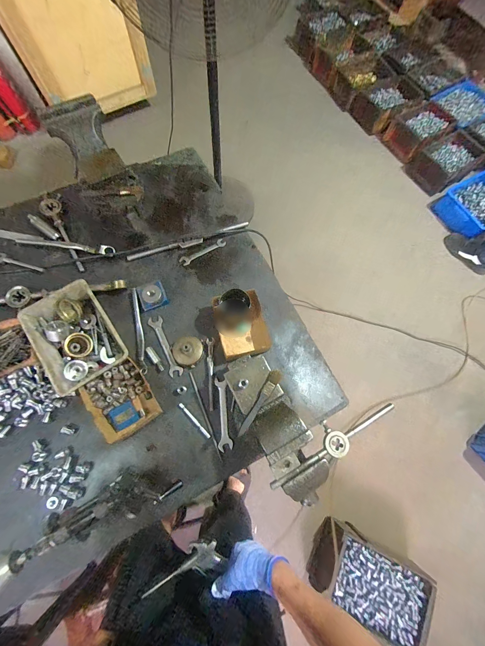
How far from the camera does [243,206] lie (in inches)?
58.40

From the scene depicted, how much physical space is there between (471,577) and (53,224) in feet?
6.443

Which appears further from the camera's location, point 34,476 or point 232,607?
point 34,476

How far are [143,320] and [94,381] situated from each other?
191 mm

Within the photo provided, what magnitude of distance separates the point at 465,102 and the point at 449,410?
206.5 centimetres

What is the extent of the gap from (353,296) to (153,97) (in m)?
1.762

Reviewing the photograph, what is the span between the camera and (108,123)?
1422 mm

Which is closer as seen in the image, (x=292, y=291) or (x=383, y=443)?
(x=383, y=443)

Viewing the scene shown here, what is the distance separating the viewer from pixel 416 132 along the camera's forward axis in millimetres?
1703

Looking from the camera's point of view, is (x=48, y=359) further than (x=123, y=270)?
No

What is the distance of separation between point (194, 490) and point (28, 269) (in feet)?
2.529

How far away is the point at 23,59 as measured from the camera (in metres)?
1.437

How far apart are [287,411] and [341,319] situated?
975mm

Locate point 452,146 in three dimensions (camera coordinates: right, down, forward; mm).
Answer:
(1342, -1123, 1674)

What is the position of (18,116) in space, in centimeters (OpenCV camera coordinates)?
(-136.9, -126.1, 160.3)

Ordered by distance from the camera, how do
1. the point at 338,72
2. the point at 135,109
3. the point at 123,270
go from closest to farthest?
the point at 123,270 < the point at 135,109 < the point at 338,72

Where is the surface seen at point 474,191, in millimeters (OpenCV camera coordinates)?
(1376, -781, 1559)

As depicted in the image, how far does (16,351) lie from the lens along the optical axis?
65.2 centimetres

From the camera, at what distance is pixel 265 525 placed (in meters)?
1.099

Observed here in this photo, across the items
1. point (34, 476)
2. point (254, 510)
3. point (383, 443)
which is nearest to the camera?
point (34, 476)

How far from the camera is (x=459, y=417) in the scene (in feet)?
4.004

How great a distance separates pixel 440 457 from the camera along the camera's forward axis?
119.0 centimetres

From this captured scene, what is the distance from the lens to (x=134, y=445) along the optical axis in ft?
2.033
